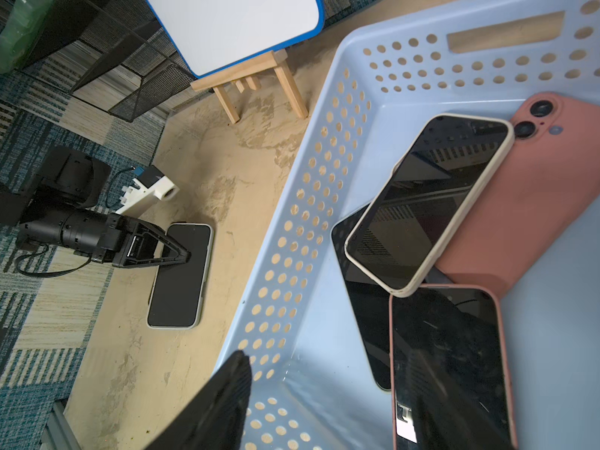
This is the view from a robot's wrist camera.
**Question:** Is the separation between the top phone near [406, 227] and the tool tip below 19 centimetres? Return a boolean.
**Answer:** True

**Question:** How far is it, along the gripper's heading, from the fingertips to the pink-edged phone near [446, 322] in centimetres?
**Answer:** 7.5 centimetres.

**Question:** depth from camera for the white-edged phone near [179, 286]
(in centimetres)
**Answer:** 41.1 centimetres.

**Question:** the move, not forward, that aims the claw at the pink phone near [578, 139] in centimetres?
**Answer:** 17.4 centimetres right / 5.8 centimetres up.

**Question:** The pink phone near [578, 139]: still ahead of the fingertips after they advance 5 centimetres in the direction they face? Return a boolean.
**Answer:** True

**Question:** how much left or right till im lined up with the pink-edged phone near [446, 322]
(in centimetres)
**Answer:** 8.6 centimetres right.

**Question:** For the next grasp on the white-edged phone near [179, 286], shift left or shift right?
**Answer:** Left.

